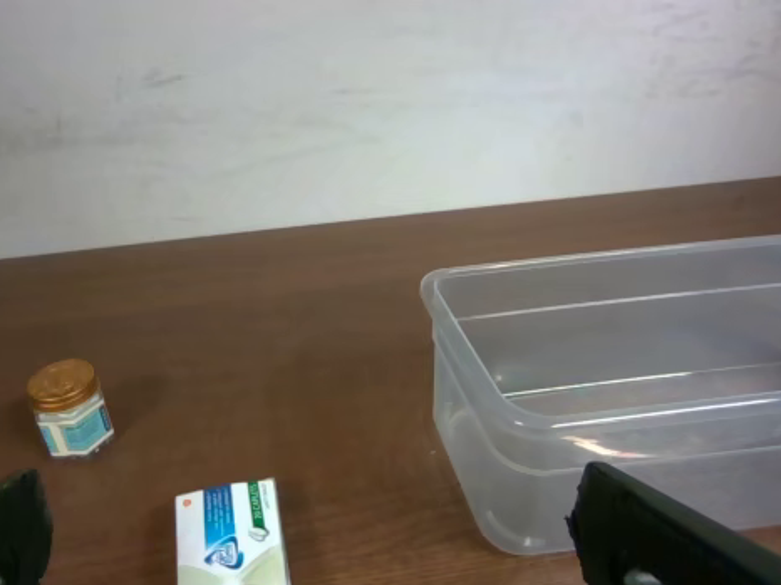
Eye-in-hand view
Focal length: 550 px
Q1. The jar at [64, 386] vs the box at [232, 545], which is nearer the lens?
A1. The box

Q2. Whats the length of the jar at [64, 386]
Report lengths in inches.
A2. 2 in

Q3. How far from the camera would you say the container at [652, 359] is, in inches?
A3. 14 in

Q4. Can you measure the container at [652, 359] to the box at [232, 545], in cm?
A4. 28 cm

